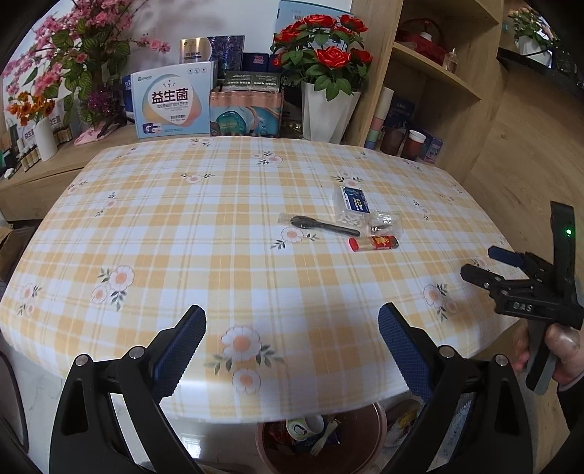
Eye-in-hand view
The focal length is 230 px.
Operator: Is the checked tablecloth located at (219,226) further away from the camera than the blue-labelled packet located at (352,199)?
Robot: Nope.
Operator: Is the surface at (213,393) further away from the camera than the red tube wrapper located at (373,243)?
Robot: Nope.
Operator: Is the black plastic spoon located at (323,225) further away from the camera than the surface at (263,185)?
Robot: Nope.
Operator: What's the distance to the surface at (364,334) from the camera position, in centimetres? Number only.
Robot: 22.6
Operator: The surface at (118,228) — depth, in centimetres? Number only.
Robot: 27.1
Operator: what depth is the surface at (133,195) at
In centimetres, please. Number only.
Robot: 32.6
